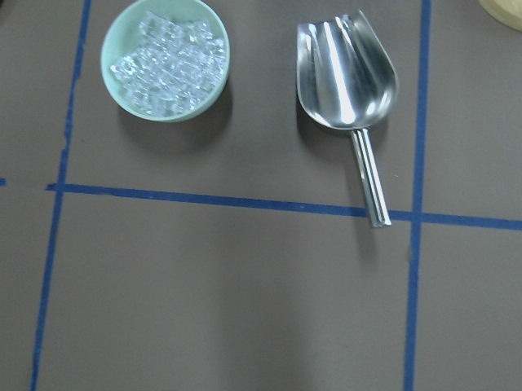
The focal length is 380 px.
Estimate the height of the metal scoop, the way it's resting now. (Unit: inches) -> 2.2 inches.
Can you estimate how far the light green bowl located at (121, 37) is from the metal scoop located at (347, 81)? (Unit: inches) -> 9.6 inches.
